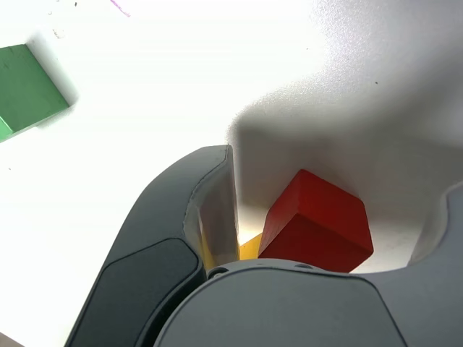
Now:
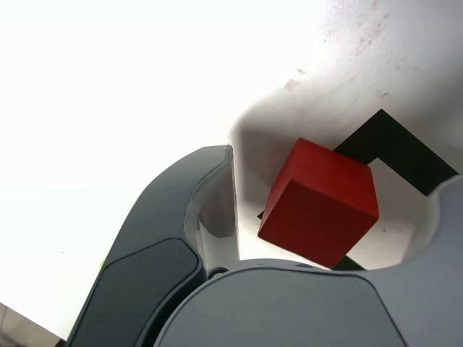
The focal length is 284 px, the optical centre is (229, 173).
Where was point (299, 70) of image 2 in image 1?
hidden
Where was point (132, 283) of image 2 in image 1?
on the gripper
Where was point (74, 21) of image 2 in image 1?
hidden
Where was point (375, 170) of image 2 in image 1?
hidden
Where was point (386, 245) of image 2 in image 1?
out of view
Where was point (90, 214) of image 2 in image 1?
hidden
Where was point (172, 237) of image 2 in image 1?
on the gripper
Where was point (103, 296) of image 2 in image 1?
on the gripper
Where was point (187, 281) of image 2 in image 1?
on the gripper
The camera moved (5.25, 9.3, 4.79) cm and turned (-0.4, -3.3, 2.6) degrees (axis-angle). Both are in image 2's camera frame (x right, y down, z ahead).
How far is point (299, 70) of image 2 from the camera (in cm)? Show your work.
Same point in image 1: hidden, so can't triangulate
Depth: about 13.0 cm
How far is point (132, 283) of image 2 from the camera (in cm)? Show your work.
Same point in image 1: it moves with the camera, so can't triangulate
Depth: about 6.6 cm
